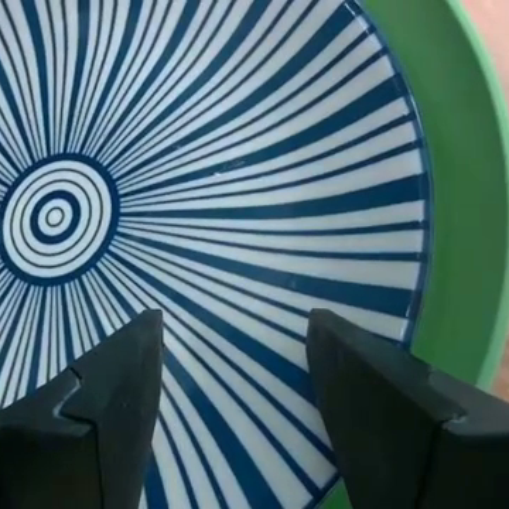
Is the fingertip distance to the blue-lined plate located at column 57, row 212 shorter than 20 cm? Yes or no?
Yes

